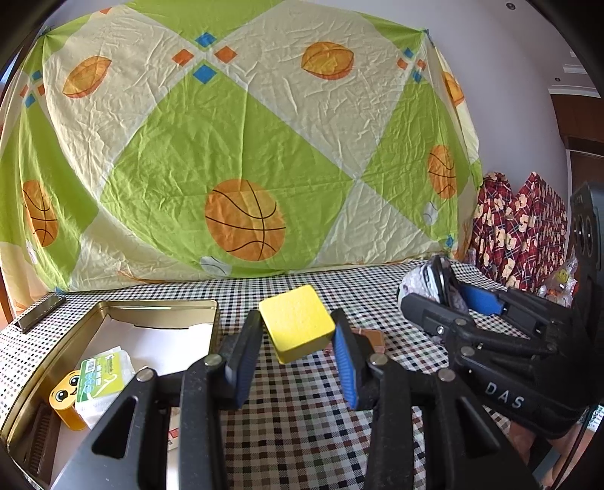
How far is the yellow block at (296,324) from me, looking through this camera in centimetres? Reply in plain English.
I'd estimate 10.3 centimeters.
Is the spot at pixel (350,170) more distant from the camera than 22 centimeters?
yes
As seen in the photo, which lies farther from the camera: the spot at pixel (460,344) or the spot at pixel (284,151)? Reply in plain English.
Farther: the spot at pixel (284,151)
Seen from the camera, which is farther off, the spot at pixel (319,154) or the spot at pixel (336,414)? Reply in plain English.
Probably the spot at pixel (319,154).
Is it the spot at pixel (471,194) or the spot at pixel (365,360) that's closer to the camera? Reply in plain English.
It's the spot at pixel (365,360).
